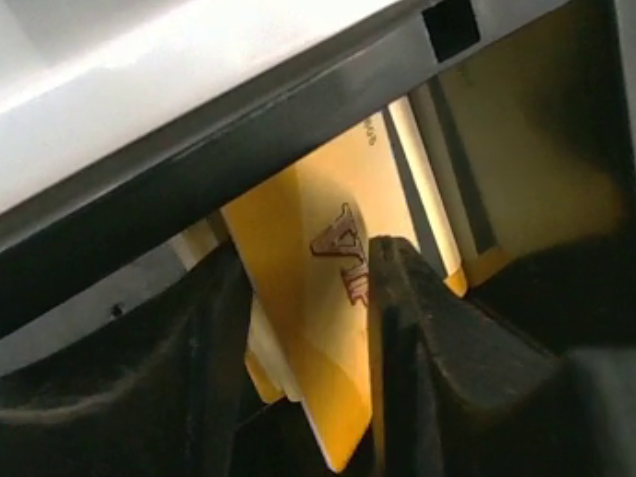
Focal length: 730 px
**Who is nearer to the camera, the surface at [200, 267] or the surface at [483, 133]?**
surface at [200, 267]

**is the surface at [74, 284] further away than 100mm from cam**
No.

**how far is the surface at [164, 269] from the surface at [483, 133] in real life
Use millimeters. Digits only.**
76

